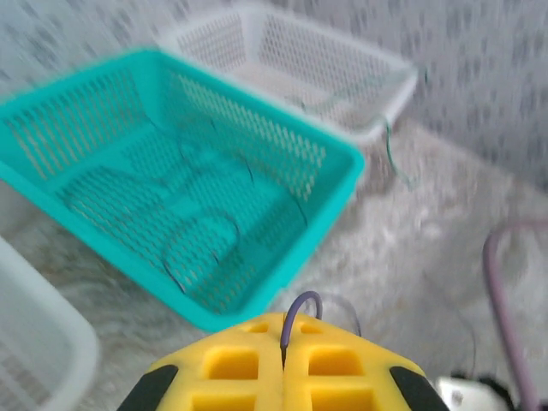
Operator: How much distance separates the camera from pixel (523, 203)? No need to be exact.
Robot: 0.53 metres.
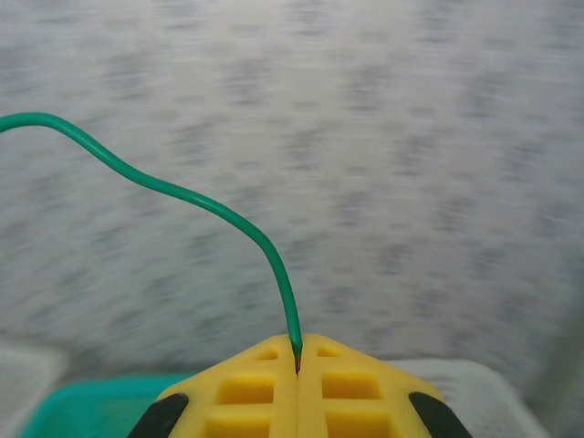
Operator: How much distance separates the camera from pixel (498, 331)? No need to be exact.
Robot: 0.48 metres.
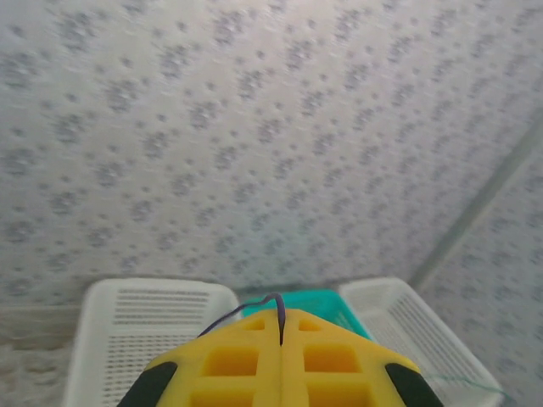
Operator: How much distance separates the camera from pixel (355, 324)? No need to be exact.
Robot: 0.72 metres.
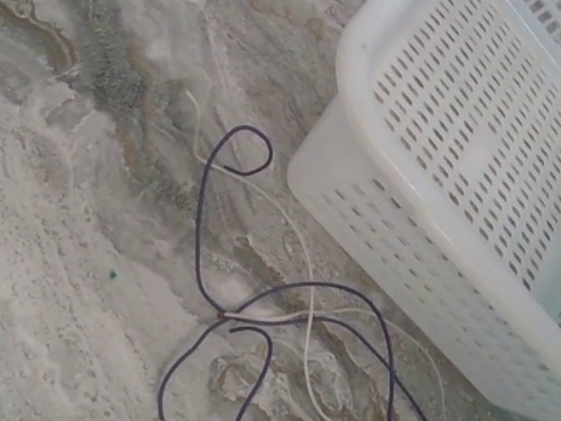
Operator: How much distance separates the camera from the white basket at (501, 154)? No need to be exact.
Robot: 0.40 metres.
